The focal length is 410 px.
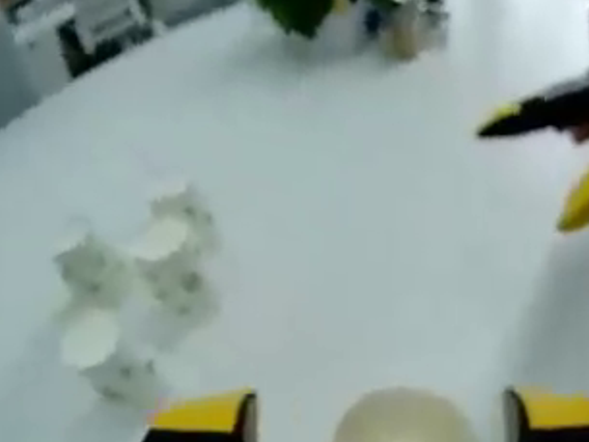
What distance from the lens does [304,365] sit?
1.027 feet

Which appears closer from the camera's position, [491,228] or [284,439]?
[284,439]

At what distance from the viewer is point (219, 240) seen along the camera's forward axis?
42.7 cm

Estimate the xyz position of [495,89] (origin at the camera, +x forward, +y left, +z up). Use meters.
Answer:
(0.607, -0.330, 0.224)

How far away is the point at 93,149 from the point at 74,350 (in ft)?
1.555

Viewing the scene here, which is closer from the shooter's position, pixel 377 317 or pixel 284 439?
pixel 284 439

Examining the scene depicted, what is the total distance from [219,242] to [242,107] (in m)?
0.306

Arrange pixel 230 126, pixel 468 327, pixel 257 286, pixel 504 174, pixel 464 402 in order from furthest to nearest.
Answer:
pixel 230 126
pixel 504 174
pixel 257 286
pixel 468 327
pixel 464 402

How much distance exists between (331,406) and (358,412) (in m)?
0.107

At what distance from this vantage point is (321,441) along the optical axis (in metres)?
0.266

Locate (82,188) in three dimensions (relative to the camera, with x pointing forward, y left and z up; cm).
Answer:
(55.7, 32.1, 4.7)

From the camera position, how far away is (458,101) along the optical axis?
585mm

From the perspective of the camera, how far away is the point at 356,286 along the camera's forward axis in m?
0.362

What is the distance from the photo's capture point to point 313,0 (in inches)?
25.71

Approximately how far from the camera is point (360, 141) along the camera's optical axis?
0.529 metres

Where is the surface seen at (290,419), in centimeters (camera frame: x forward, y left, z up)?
(28.2, 0.8, -14.7)

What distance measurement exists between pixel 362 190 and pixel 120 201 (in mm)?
313

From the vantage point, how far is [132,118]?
697mm

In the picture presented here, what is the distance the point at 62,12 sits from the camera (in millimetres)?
2229

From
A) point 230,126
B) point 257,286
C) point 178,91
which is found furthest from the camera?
point 178,91

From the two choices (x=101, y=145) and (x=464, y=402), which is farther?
(x=101, y=145)

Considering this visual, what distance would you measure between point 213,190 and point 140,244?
7.32 inches

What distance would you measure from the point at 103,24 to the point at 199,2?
714mm
